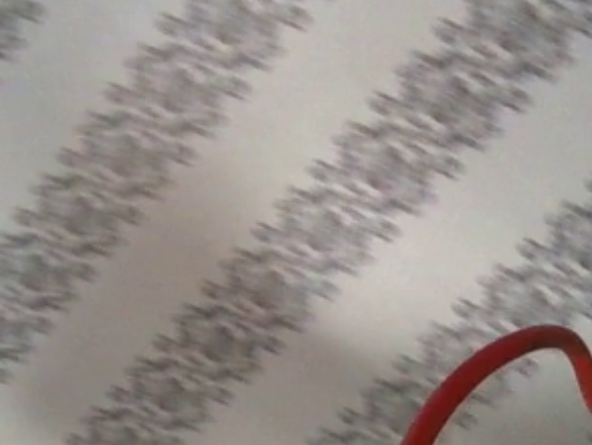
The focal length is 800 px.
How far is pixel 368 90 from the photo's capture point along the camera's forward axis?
1.686ft

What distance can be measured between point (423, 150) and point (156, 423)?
0.291 meters

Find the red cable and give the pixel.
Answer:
(538, 332)

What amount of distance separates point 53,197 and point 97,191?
0.035 meters

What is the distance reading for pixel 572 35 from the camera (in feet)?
1.558

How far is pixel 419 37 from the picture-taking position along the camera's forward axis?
0.498 meters

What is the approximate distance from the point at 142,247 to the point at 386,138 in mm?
192

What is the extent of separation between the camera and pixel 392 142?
51.7 centimetres

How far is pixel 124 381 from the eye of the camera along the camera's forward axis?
0.607m

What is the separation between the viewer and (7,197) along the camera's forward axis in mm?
594

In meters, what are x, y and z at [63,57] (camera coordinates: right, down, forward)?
(-0.154, -0.108, 0.560)

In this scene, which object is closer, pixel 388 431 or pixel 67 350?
pixel 388 431

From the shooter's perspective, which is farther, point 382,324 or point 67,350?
point 67,350

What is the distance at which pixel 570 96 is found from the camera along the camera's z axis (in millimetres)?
483

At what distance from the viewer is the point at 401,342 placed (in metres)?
0.547

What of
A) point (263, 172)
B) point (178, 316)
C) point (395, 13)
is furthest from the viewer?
point (178, 316)

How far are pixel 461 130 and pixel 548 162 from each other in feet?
0.192

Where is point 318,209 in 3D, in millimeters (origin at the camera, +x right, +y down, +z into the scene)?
(16, -8, 540)
